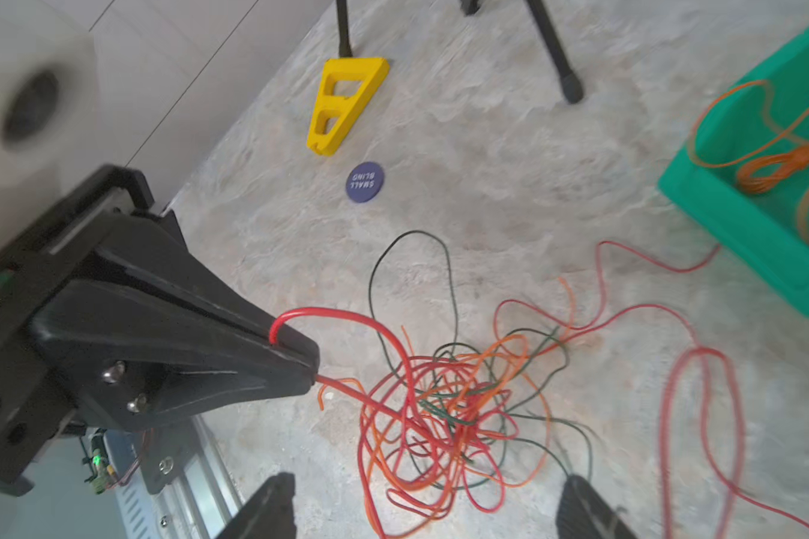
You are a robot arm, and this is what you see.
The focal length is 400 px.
Input: Are the gripper fingertips closer than 90 centimeters to the purple disc near (x=365, y=179)?
Output: yes
